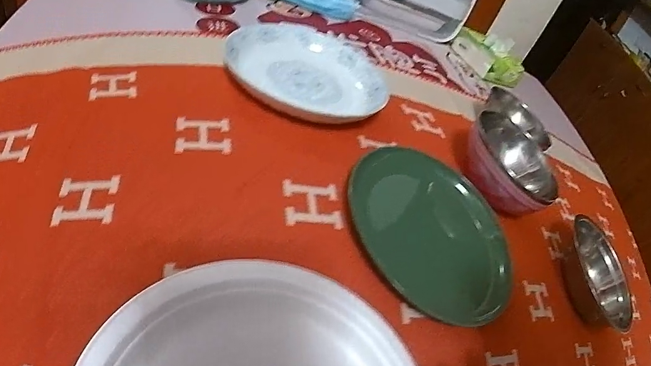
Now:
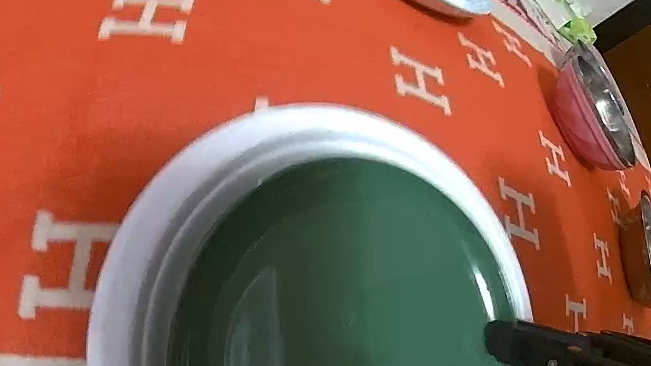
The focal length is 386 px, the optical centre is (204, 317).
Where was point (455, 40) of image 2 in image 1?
[355, 146]
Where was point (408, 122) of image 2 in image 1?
[296, 249]
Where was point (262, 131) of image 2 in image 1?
[161, 296]
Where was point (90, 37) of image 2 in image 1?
[45, 225]
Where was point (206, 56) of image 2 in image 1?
[128, 233]
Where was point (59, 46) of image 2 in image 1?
[25, 234]
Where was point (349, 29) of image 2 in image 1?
[246, 174]
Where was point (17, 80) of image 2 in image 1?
out of view
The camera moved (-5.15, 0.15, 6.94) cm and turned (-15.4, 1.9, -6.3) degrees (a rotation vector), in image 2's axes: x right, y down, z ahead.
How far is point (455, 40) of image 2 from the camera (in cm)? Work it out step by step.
Same point in image 1: (355, 146)
Lens distortion: too large to triangulate
Depth by eye: about 20.1 cm
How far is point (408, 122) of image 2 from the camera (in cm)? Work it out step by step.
Same point in image 1: (296, 249)
Lens distortion: too large to triangulate
Depth by eye: about 17.9 cm
